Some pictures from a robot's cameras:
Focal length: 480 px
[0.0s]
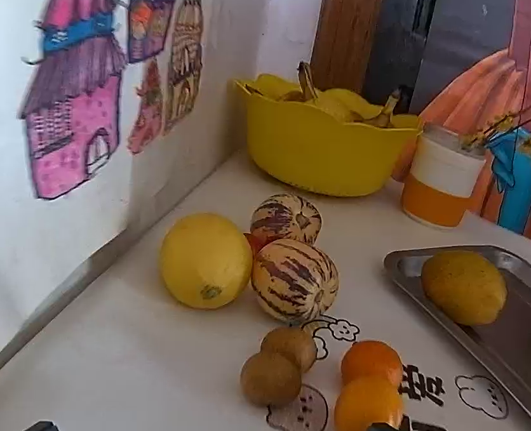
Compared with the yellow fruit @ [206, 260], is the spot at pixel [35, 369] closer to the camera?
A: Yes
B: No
A
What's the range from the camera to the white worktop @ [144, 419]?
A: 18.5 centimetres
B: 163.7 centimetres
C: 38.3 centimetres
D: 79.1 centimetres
A
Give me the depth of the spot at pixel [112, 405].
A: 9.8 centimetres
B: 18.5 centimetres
B
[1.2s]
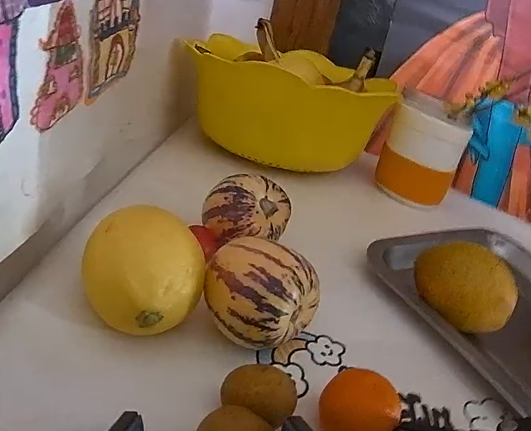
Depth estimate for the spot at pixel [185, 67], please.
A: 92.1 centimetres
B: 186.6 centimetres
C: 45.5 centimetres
C
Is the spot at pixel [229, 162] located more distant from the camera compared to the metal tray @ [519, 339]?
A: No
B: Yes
B
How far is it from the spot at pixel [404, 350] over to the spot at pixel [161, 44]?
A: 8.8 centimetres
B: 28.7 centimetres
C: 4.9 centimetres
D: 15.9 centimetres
B
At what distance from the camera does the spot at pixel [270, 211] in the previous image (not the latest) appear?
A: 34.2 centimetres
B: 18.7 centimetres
A
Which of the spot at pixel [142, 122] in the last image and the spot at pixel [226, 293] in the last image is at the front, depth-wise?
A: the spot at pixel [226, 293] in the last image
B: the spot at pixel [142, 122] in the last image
A
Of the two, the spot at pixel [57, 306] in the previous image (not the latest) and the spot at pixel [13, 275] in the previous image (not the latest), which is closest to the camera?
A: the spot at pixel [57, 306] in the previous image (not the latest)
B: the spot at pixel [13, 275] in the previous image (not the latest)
B
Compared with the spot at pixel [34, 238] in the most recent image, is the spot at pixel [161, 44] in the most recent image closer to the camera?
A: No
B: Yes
A
